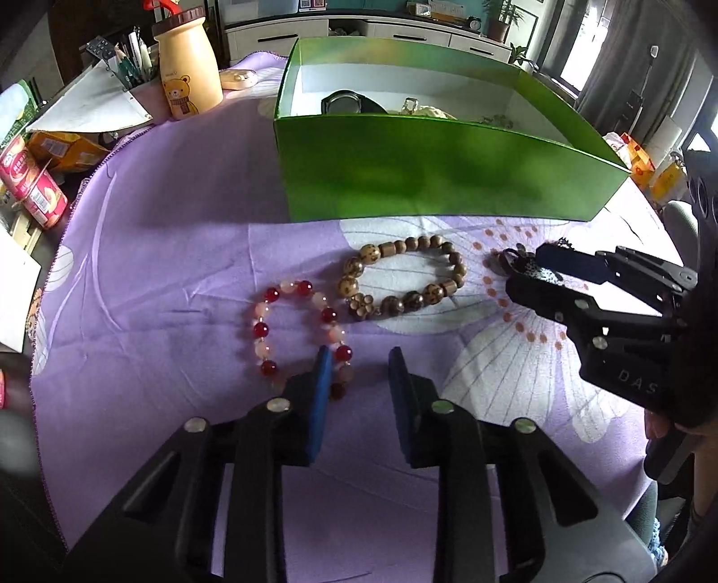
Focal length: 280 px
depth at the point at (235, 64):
30.8 centimetres
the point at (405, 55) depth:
22.2 centimetres
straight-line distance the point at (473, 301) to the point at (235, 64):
48.2 centimetres
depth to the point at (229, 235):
15.7 centimetres
